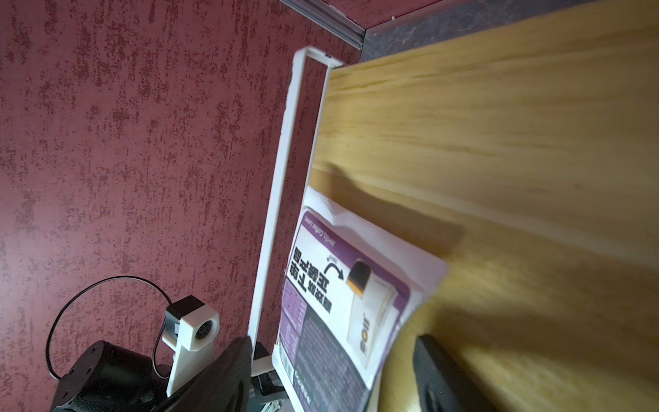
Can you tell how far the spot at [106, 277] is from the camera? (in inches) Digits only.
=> 20.6
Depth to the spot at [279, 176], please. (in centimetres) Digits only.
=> 15.9
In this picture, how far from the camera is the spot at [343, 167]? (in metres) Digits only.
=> 0.146
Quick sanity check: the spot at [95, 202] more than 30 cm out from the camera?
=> yes
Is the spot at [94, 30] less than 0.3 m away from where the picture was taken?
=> no
